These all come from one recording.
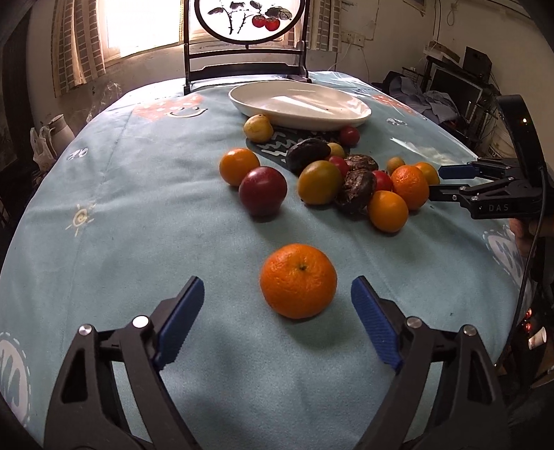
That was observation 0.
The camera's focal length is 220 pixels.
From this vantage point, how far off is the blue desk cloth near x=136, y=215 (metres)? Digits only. 0.17
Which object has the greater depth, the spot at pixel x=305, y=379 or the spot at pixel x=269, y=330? spot at pixel x=269, y=330
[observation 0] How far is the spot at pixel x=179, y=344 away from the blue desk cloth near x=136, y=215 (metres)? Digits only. 0.15
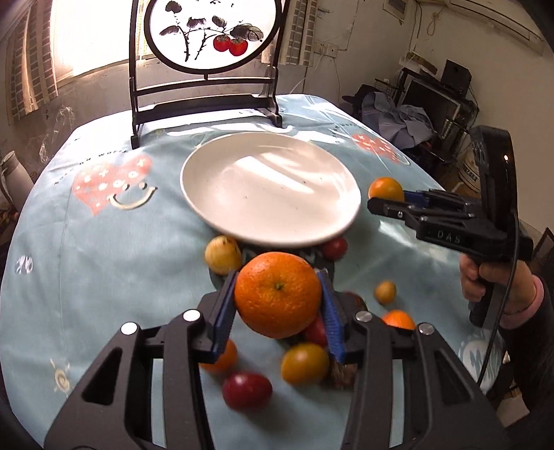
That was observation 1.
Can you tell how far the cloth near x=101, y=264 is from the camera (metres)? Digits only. 0.19
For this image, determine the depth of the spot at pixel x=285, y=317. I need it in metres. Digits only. 0.09
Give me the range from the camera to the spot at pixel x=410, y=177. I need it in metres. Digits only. 0.42
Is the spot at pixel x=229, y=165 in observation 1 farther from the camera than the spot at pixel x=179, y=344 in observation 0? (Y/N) Y.
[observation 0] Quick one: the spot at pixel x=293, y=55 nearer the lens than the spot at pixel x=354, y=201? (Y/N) N.
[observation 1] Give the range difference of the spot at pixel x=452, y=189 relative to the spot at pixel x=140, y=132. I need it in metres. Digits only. 0.56
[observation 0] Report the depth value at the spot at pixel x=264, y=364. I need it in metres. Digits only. 0.10
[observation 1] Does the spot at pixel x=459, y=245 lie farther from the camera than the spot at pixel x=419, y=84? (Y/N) N.
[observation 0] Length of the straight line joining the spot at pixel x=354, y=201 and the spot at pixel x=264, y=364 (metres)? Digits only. 0.13
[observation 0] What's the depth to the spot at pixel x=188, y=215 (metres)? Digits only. 0.18
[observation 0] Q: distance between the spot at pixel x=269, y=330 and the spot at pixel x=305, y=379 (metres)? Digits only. 0.04
